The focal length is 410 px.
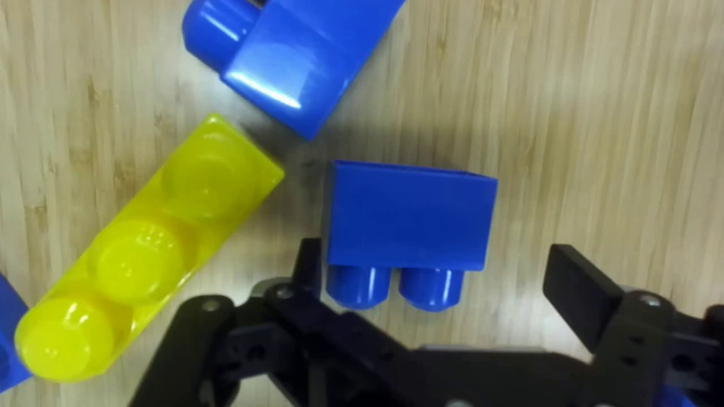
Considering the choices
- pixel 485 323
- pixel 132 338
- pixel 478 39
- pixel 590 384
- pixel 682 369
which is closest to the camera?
pixel 590 384

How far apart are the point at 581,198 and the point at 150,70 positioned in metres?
0.20

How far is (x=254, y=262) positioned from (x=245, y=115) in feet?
0.21

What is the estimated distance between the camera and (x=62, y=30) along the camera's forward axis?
0.503ft

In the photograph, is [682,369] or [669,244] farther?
[669,244]

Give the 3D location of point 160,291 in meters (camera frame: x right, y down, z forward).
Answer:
(-0.060, 0.026, 0.125)

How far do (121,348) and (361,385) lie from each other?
0.10 metres

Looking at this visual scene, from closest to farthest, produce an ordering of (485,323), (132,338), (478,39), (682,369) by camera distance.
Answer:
(682,369), (132,338), (478,39), (485,323)

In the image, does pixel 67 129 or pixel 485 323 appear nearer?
pixel 67 129

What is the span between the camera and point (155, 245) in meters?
0.12

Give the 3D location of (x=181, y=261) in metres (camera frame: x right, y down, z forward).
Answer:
(-0.055, 0.017, 0.126)

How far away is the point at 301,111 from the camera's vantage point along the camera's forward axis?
141 mm

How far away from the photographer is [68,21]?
0.502 ft

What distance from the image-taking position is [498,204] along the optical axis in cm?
19.4

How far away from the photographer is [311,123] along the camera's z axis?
0.14 m

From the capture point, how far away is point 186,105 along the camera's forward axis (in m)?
0.17

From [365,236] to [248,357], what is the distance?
5.6 centimetres

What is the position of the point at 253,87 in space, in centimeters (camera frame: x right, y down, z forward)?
(-3.6, -3.9, 13.7)

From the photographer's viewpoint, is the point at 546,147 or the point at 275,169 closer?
the point at 275,169

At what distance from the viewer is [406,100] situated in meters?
0.18

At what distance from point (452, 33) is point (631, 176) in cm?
11.3

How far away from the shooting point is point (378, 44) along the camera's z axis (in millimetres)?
172

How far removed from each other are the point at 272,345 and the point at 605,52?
0.617ft
